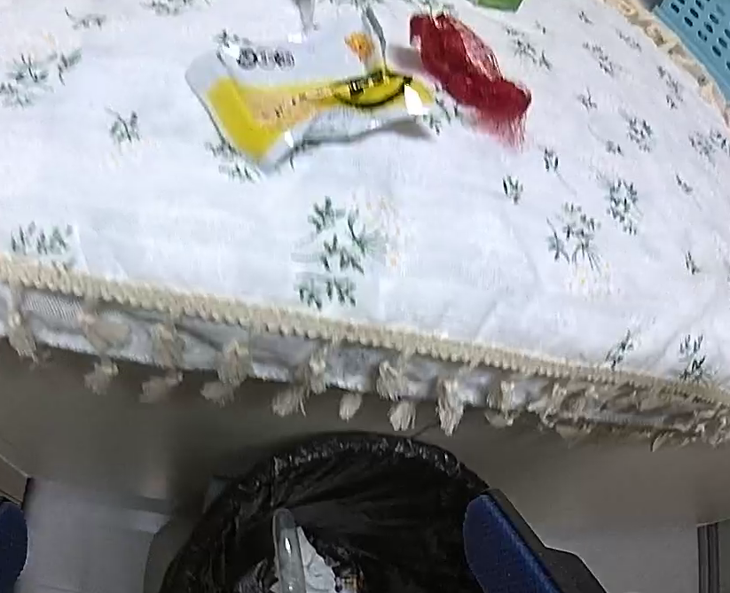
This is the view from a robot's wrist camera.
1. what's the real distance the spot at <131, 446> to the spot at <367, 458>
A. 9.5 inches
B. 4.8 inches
A
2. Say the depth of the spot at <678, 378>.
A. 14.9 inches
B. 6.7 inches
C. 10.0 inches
C
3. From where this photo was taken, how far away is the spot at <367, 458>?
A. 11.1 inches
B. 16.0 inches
B
